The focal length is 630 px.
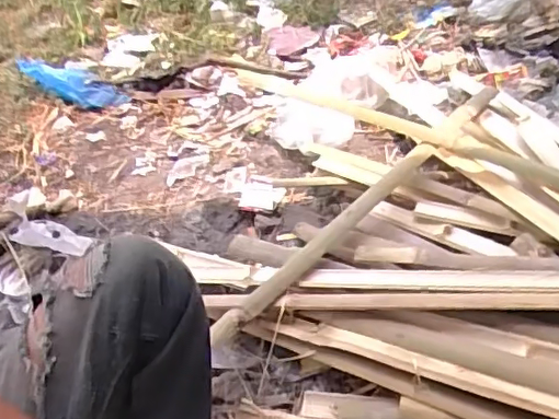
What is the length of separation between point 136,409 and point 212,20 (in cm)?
118.4

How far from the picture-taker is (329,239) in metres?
0.957

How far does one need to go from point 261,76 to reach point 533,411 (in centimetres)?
91.2

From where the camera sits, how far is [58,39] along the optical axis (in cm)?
153.6

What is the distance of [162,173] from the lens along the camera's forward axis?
1.221 meters

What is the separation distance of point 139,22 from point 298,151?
27.15 inches

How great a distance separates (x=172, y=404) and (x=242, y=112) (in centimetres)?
88.4

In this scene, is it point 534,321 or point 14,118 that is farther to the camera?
point 14,118

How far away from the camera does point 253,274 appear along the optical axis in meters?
0.926

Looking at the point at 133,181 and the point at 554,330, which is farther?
the point at 133,181

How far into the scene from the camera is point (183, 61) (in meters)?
1.468

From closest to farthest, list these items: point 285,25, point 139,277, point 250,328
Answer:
1. point 139,277
2. point 250,328
3. point 285,25

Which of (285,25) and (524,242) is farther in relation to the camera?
(285,25)

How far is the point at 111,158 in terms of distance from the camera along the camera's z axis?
126.3 cm

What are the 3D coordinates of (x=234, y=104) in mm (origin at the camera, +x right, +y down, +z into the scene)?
(-99, -231, 1378)

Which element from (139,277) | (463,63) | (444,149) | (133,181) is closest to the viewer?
(139,277)

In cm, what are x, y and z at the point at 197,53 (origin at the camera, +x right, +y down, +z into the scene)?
(-19.2, -37.0, 148.9)

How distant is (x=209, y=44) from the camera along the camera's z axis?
1.522 m

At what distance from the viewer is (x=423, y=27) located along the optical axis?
5.104 feet

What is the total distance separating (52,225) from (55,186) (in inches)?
4.51

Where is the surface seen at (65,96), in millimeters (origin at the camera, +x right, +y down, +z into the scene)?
(-455, -241, 1358)

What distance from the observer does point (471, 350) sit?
788mm

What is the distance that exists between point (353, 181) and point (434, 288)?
297 millimetres
